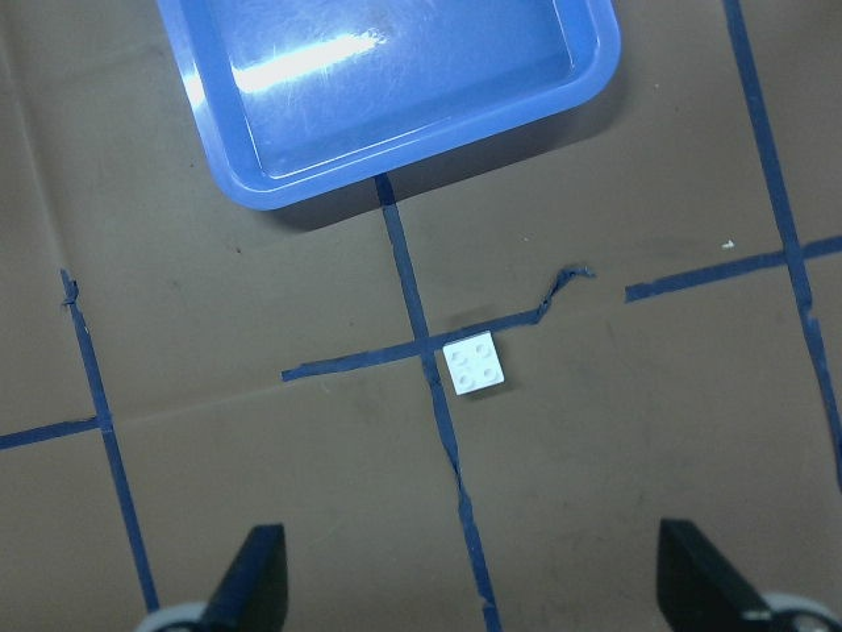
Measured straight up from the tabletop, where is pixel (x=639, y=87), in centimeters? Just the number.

0.0

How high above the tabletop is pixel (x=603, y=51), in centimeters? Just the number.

3.4

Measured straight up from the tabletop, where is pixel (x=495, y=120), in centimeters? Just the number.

3.3

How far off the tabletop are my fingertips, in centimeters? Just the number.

25.1

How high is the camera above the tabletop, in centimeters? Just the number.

40.9

